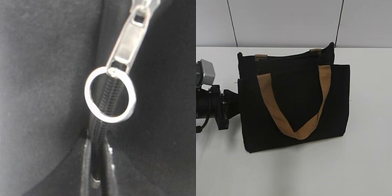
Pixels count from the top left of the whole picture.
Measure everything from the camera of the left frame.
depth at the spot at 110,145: 9.6 cm.
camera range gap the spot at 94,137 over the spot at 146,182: 3.4 cm.
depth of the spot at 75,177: 7.2 cm.
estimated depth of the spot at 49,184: 6.7 cm.
